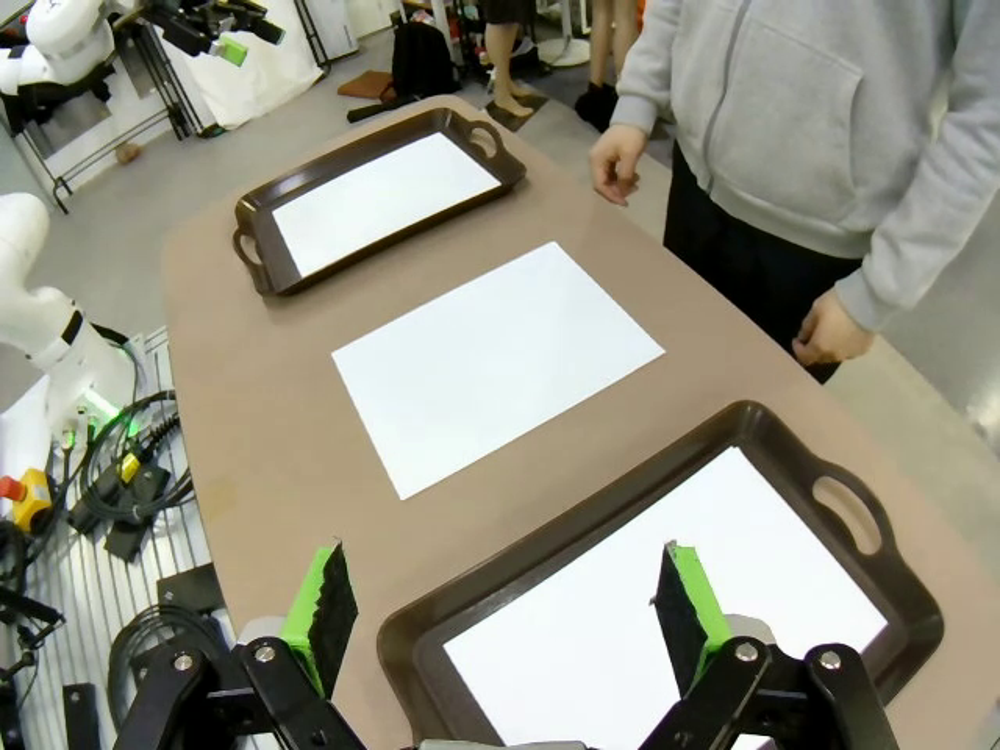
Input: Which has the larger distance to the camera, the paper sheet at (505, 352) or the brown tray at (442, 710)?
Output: paper sheet
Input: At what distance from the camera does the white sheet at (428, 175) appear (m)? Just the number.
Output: 0.786
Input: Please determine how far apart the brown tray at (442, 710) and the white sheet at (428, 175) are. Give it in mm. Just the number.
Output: 694
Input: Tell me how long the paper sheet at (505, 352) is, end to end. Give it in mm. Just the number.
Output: 291
